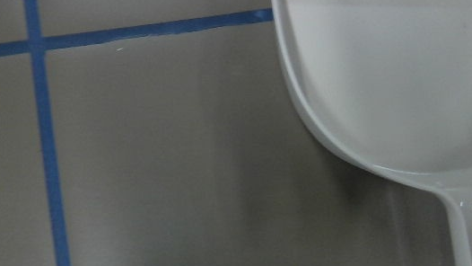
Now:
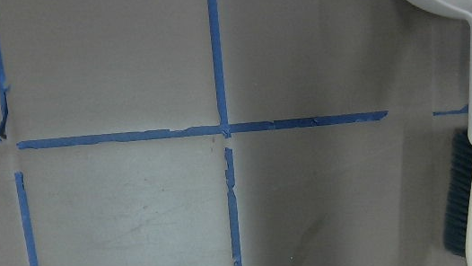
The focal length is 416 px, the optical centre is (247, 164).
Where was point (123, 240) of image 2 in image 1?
out of view
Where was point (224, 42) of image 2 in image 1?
[72, 240]
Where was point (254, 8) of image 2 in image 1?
[116, 186]
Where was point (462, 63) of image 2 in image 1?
[443, 246]
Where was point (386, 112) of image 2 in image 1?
out of view
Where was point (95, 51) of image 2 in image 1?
out of view
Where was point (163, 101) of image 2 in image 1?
out of view
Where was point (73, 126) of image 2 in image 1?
out of view
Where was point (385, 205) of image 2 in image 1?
out of view
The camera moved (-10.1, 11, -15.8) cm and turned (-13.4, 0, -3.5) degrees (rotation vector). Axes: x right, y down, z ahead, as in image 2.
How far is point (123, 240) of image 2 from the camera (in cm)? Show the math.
Same point in image 1: out of view, so can't triangulate
Estimated depth ≈ 49.1 cm
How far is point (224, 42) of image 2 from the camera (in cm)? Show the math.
Same point in image 1: (72, 240)
Lens distortion: small
Without the rotation = (72, 240) rotated by (13.4, 0, 3.5) degrees = (73, 131)
Parallax in x = 73 - 224 = -151 px
Pixels from centre = 73 - 247 = -174 px
Depth = (focal length × move right - pixels from centre × move ahead) / parallax = (416 × (-10.1) - (-174) × (-15.8)) / (-151) = (-4201.6 - 2749.2) / (-151) = -6950.8 / (-151) = 46.0 cm
